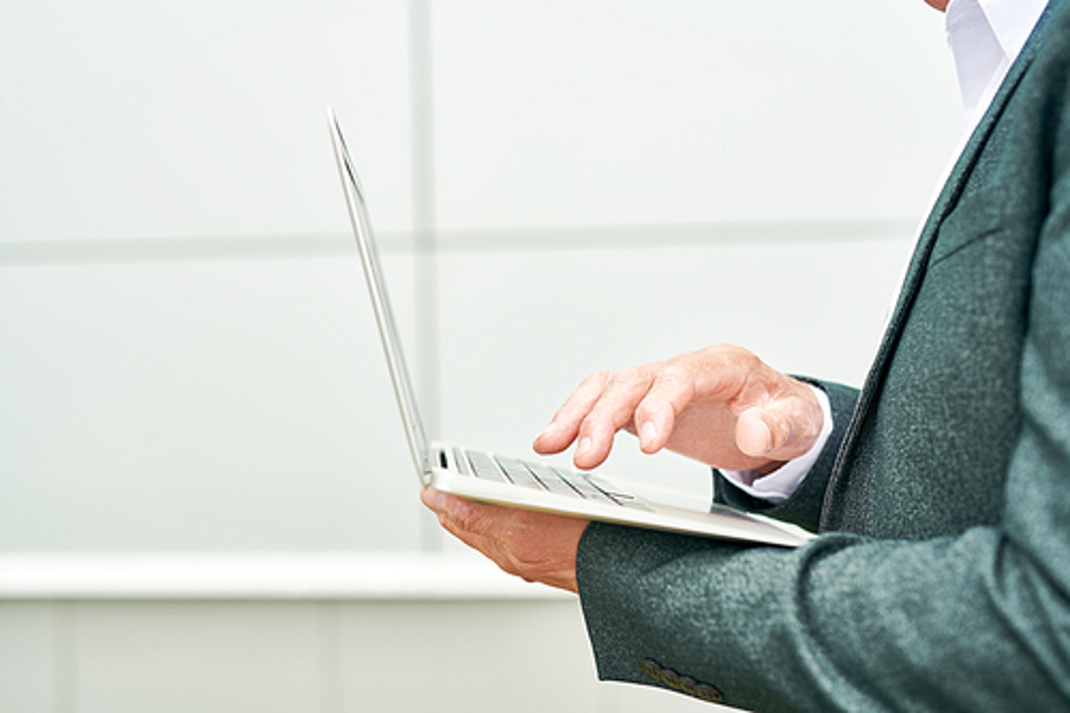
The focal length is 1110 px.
The Euclidean distance from the laptop screen at (379, 302) to the laptop keyboard at (542, 478) measures 133 mm.
The Euclidean distance from the spot at (987, 388) to the spot at (1041, 138) measures 109 mm.
The Euclidean distance from the spot at (1058, 61) to the spot at (979, 247) measures 83 mm.
From where the picture was taken, the laptop keyboard is about 606 mm away.
